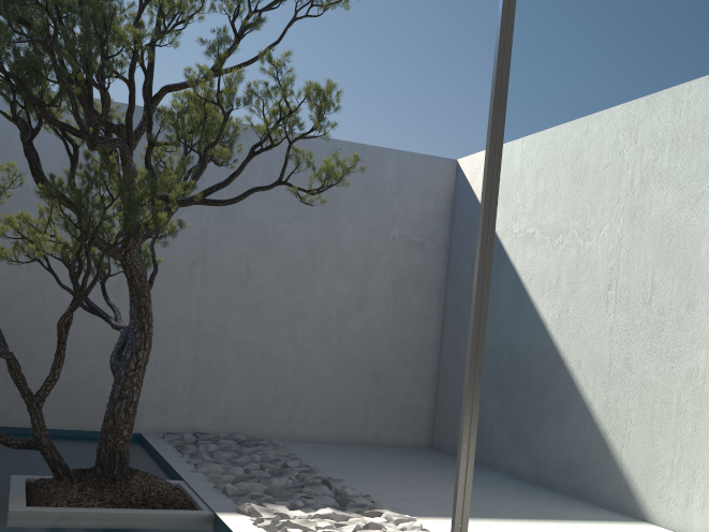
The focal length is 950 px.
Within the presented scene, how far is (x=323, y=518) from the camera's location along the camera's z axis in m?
4.88

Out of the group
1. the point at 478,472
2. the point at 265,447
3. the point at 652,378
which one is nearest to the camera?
the point at 478,472

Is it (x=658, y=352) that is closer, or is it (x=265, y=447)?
(x=658, y=352)

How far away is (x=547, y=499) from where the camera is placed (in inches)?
105

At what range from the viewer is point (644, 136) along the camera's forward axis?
9.27ft

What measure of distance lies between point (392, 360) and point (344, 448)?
3.36ft

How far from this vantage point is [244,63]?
4.91 meters

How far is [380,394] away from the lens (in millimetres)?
8752

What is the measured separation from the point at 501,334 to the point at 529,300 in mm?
128

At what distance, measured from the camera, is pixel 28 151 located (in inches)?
181

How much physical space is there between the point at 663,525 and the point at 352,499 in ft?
9.43

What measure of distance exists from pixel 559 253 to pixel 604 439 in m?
0.56

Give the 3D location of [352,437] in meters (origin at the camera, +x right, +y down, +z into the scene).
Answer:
(-0.02, 1.57, 8.65)

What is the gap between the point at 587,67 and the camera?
277 centimetres

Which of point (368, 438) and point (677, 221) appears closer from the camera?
point (677, 221)

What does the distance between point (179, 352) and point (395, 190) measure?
8.13 ft

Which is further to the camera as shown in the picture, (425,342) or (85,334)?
(425,342)

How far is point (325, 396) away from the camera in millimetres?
8578

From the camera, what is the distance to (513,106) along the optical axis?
8.80ft

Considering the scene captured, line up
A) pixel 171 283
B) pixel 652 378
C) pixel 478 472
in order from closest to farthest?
pixel 478 472 → pixel 652 378 → pixel 171 283

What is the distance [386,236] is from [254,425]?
211 centimetres

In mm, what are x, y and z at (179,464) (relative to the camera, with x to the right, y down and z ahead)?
(-1194, 1360, 6434)

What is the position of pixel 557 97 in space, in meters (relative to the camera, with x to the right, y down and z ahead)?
(0.58, -0.48, 2.73)
